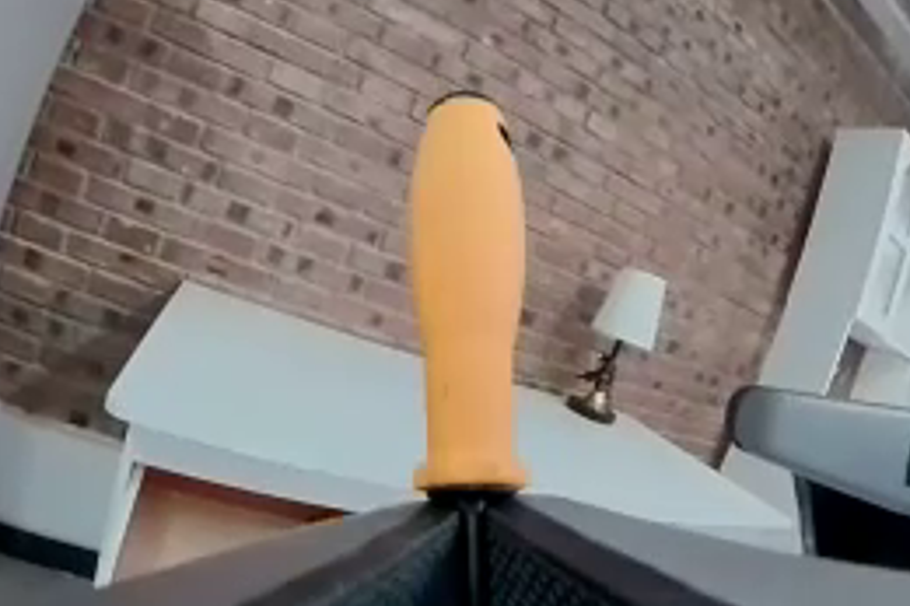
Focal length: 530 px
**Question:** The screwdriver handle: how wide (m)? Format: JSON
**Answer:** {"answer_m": 0.024}

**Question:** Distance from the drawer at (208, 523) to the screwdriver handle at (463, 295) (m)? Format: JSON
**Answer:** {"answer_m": 0.757}

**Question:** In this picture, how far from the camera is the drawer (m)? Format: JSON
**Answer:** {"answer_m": 0.653}

